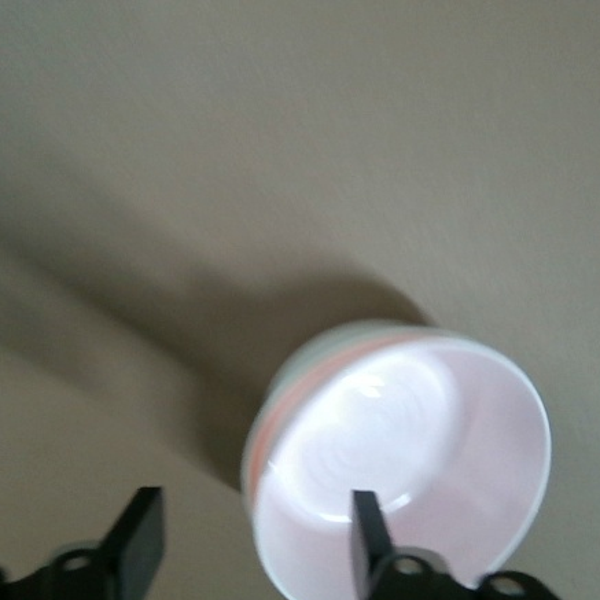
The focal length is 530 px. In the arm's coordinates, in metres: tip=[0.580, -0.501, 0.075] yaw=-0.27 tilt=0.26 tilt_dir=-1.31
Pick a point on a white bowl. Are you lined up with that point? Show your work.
White bowl: pixel (301, 370)
Where the gripper would land: (250, 481)
Gap right in the image ≈ 0.022 m
Gap up in the image ≈ 0.033 m
Image right, in the arm's axes = (cos(yaw), sin(yaw)) = (cos(-0.27), sin(-0.27)) = (0.964, -0.267)
Image up, in the arm's axes = (-sin(yaw), cos(yaw)) = (0.267, 0.964)
Move = gap right × image right + gap up × image up = 0.022 × (0.964, -0.267) + 0.033 × (0.267, 0.964) = (0.030, 0.026) m
Target = tip + move = (0.580, -0.501) + (0.030, 0.026) = (0.610, -0.475) m
Distance to move = √(0.030² + 0.026²) = 0.040 m
Lined up (within 0.02 m)? 0.040 ≥ 0.02, so no
